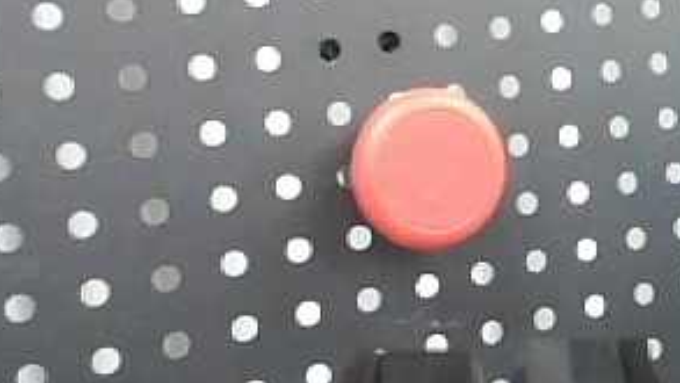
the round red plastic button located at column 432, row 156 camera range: 274 mm
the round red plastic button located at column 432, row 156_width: 37 mm
